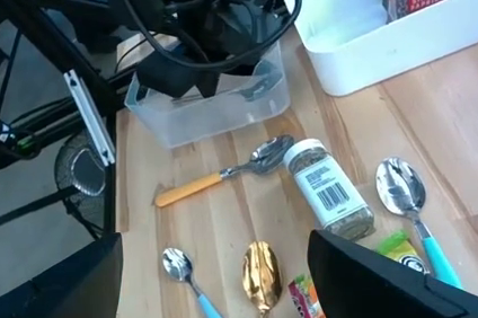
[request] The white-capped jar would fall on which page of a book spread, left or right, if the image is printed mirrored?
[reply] left
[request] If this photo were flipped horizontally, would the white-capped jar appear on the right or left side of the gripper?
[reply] left
